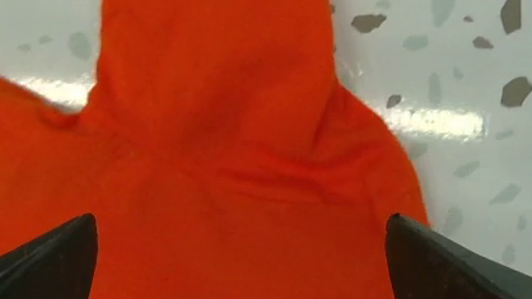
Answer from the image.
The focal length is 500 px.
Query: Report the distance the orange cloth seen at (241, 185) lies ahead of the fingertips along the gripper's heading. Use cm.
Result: About 10.3 centimetres.
